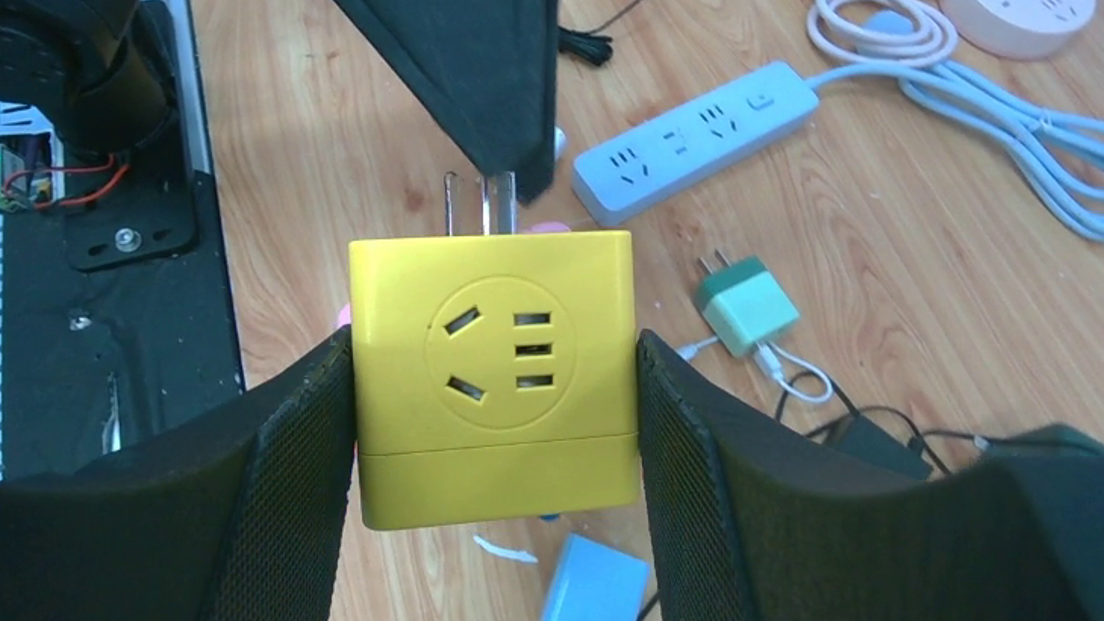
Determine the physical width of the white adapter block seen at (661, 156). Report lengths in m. Approximately 0.047 metres
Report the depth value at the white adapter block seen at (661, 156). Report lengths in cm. Approximately 40.1 centimetres
